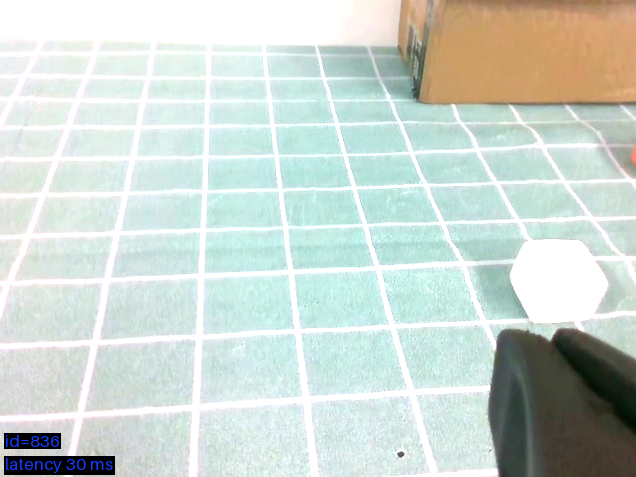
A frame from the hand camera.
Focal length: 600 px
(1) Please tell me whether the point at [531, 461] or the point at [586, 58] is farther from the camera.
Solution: The point at [586, 58]
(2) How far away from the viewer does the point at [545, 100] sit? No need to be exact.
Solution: About 466 millimetres
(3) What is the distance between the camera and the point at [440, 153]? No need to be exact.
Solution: About 418 millimetres
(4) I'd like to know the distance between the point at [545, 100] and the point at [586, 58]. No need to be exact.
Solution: About 40 millimetres
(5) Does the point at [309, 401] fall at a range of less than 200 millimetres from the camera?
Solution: No
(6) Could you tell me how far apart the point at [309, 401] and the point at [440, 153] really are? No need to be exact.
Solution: About 221 millimetres
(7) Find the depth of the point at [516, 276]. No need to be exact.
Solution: About 317 millimetres
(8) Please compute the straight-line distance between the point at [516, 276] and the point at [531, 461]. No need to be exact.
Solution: About 265 millimetres
